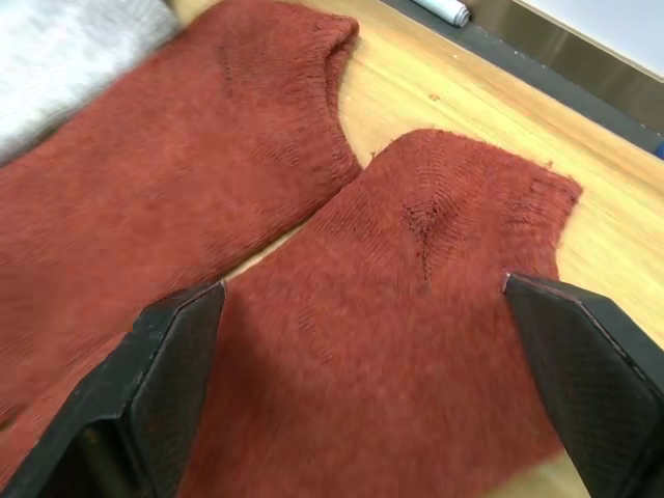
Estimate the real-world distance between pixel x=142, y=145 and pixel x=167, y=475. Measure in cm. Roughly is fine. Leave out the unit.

10

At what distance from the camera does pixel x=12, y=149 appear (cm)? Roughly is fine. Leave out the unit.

14

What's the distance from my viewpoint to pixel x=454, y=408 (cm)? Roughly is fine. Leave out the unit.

10

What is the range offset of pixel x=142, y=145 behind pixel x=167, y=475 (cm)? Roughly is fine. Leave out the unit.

6

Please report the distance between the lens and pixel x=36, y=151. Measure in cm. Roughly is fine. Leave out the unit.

13

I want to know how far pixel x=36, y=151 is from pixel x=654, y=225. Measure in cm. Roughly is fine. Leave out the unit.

20

